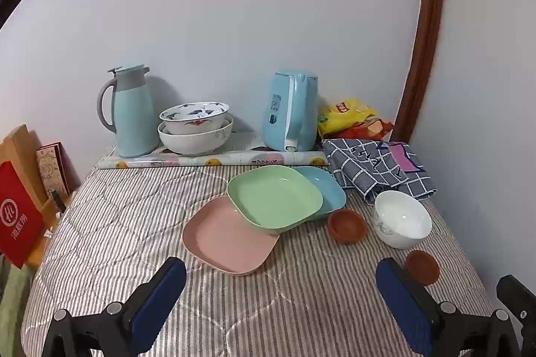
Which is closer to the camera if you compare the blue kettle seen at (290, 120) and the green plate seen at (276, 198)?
Looks like the green plate.
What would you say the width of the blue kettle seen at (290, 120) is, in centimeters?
Maybe 12.7 cm.
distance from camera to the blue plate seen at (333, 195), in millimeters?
Roughly 453 mm from the viewpoint.
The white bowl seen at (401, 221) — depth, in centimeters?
I'd estimate 41.0 cm.
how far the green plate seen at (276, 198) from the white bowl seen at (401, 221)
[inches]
About 10.0 in, straight-line.
